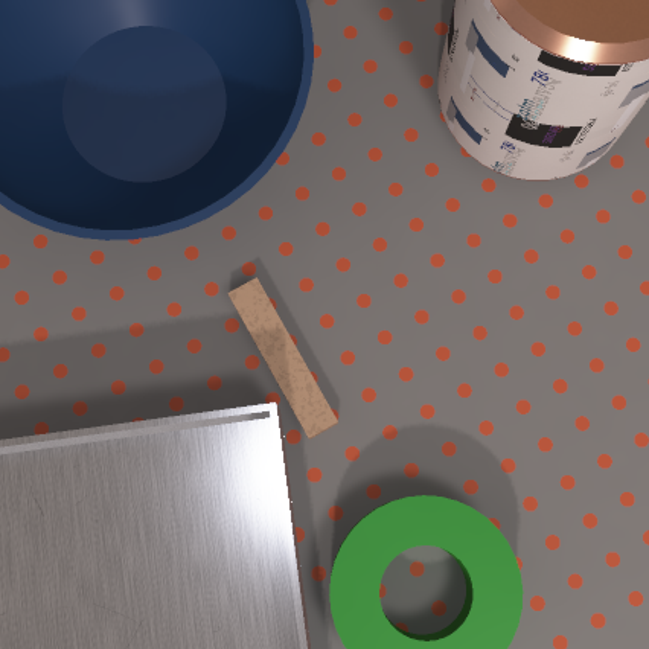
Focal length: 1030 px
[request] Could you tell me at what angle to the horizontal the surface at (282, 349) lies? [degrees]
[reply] 0 deg
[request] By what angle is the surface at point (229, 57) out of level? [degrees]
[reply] 47 deg
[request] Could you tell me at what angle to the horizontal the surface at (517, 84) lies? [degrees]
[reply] 90 deg
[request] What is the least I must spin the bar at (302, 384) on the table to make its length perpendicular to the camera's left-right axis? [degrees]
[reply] 25 deg
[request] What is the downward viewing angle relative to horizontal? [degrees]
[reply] 80 deg
